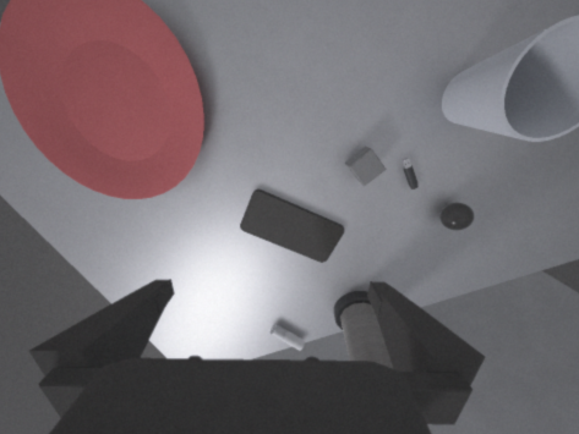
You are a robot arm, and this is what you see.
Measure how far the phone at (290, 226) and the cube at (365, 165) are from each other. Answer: about 0.138 meters
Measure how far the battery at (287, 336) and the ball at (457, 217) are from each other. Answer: about 0.349 meters
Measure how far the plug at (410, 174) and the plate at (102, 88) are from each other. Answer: about 0.414 meters
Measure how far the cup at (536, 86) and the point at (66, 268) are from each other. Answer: about 2.202 meters
